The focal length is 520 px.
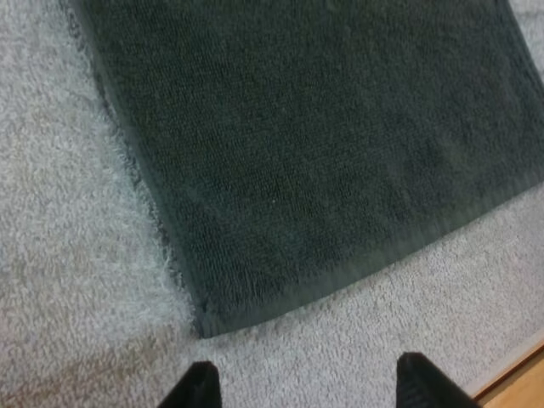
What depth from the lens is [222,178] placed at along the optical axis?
22.2 cm

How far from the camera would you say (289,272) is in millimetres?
229

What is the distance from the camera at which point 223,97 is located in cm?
22.8

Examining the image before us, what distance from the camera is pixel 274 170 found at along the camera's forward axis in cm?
23.3

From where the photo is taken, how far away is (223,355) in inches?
8.41

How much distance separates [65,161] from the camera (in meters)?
0.20

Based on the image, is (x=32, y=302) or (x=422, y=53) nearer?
(x=32, y=302)

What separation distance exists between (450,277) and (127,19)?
0.20 meters

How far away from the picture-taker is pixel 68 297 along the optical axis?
192 mm

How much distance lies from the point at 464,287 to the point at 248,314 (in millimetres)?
127

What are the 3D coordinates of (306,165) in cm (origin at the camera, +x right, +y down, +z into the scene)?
(1.1, -2.2, 24.1)

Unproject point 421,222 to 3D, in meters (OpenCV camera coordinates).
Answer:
(0.071, 0.005, 0.268)

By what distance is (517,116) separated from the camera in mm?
319

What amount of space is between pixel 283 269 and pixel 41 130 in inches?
4.39

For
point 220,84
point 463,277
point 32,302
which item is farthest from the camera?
point 463,277

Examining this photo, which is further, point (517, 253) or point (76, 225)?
point (517, 253)

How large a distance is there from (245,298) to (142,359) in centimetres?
4.7

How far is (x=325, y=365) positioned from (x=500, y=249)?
5.12 inches

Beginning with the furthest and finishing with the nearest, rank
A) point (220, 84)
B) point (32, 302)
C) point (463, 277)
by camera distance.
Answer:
point (463, 277)
point (220, 84)
point (32, 302)

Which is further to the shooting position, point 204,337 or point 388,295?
point 388,295

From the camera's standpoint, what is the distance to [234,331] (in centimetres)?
21.3

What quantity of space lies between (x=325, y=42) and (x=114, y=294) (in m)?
0.16

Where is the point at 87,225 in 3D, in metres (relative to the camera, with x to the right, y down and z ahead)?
(-0.075, 0.005, 0.200)
